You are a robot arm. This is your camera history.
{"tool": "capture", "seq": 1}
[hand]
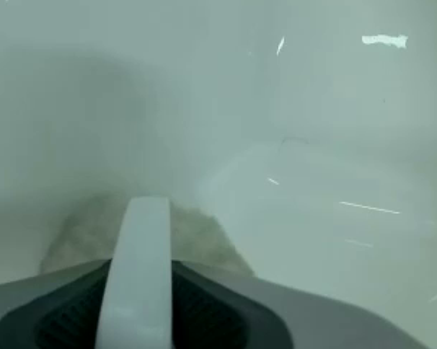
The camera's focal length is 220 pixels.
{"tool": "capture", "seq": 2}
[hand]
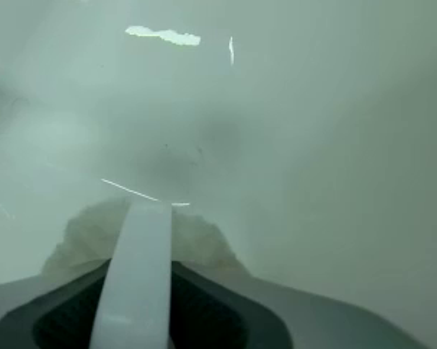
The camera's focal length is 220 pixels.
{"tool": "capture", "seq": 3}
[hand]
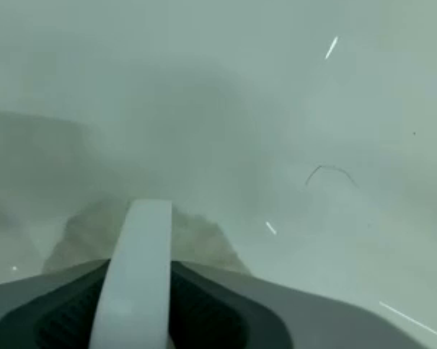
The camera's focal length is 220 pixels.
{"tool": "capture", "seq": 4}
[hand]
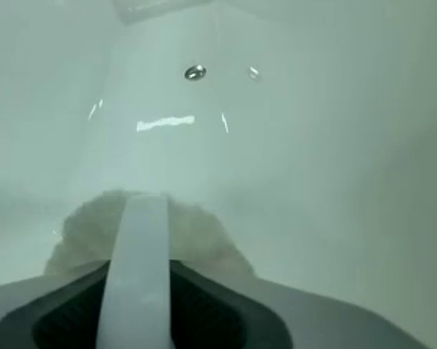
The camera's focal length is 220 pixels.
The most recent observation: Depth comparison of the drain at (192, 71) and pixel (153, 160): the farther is the drain at (192, 71).
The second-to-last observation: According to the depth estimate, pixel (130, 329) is 6.6cm from the camera.
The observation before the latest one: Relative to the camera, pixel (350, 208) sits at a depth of 22.1cm.
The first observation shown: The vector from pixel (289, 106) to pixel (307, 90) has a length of 4.6cm.
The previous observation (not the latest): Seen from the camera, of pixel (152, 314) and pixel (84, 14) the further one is pixel (84, 14).
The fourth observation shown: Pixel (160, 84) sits 61.9cm from the camera.
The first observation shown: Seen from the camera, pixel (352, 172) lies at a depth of 35.5cm.
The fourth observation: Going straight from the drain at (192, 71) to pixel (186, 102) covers 12.5cm.
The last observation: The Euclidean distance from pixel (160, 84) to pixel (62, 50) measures 36.7cm.
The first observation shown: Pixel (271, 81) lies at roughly 39.5cm from the camera.
